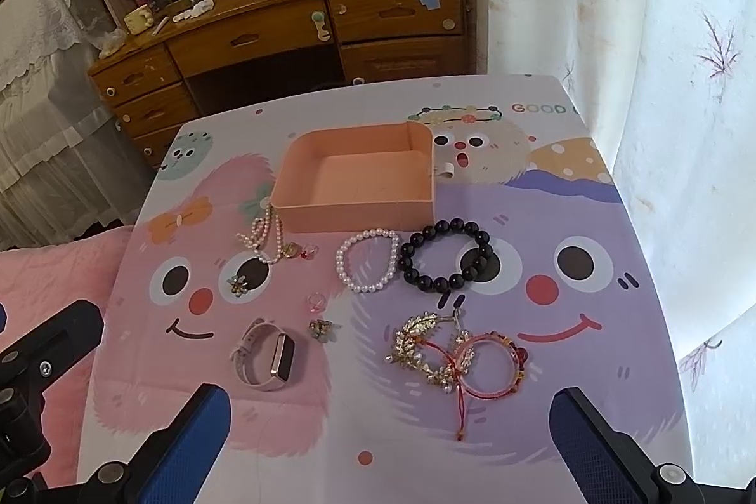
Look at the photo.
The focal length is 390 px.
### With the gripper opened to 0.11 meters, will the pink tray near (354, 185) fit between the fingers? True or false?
False.

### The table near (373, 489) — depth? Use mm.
Depth: 304 millimeters.

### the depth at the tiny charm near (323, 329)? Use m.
Approximately 0.381 meters.

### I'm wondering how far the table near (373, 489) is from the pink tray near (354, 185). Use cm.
Around 34.4 centimeters.

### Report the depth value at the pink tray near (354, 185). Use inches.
Close to 18.7 inches.

